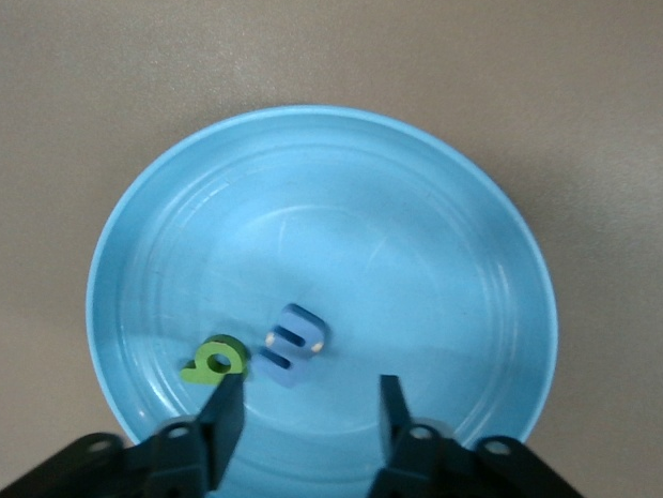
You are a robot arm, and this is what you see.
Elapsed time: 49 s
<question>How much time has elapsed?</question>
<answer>49 seconds have elapsed.</answer>
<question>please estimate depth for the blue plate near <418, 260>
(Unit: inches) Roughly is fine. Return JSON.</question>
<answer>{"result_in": 7}</answer>
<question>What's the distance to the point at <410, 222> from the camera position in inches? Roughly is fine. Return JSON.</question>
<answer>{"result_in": 7}</answer>
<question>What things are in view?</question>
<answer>A round blue plate, a green letter-shaped piece, a blue-purple letter-shaped piece and two black gripper fingers are in view.</answer>
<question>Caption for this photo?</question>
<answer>Gripper above two letter shapes on a plate</answer>
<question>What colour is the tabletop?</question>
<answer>Greyish brown</answer>
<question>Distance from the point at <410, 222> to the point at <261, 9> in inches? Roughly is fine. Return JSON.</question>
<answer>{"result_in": 4}</answer>
